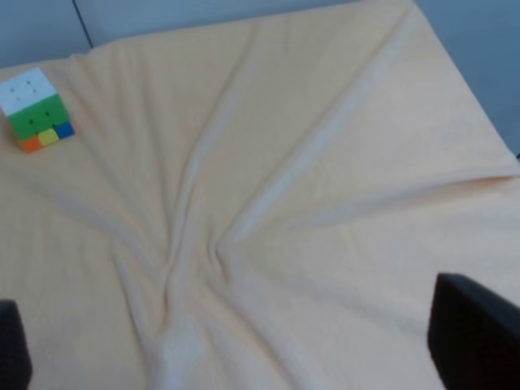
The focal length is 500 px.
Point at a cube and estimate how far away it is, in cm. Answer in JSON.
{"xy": [36, 109], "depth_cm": 50.2}
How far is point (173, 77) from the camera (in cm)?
58.4
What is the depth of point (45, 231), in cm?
46.7
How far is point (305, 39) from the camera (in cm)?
60.8
